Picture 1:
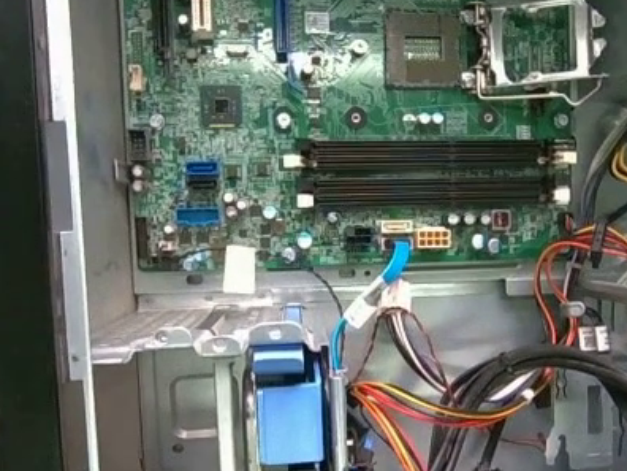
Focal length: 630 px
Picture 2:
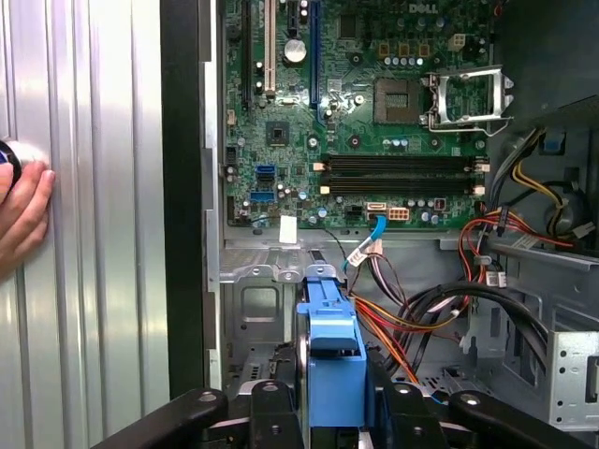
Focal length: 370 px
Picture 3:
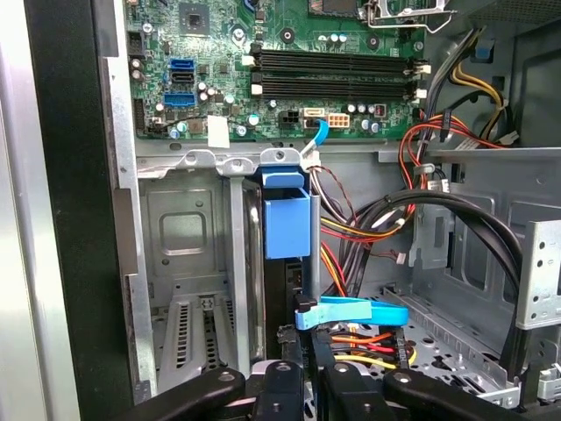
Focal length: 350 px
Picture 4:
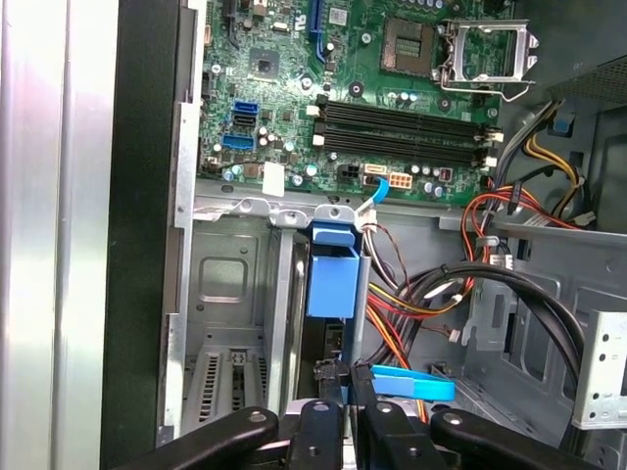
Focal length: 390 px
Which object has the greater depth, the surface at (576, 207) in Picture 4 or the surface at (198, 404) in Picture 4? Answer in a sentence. I think the surface at (576, 207) in Picture 4.
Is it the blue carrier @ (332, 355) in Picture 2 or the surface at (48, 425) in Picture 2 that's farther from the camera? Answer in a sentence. The surface at (48, 425) in Picture 2, it's more distant.
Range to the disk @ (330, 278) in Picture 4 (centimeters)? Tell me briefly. Close to 16.6 cm.
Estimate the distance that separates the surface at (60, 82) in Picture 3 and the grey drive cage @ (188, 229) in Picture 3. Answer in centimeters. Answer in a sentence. I'd say 19.6 cm.
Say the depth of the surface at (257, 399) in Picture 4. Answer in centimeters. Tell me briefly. 23.6 cm, roughly.
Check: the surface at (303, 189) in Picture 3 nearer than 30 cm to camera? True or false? True
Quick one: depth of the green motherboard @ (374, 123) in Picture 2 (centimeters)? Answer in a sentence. It's roughly 33.9 cm from the lens.
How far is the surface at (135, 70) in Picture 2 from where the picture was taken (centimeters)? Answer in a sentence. That's 34.9 cm.
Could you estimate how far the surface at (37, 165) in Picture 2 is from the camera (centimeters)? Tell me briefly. Estimated at 33.9 cm.
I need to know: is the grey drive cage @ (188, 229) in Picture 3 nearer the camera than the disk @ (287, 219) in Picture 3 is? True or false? False
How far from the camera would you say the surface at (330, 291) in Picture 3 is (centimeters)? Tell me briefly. 26.1 cm or so.
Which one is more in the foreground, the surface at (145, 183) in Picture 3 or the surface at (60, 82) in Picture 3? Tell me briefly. The surface at (60, 82) in Picture 3.
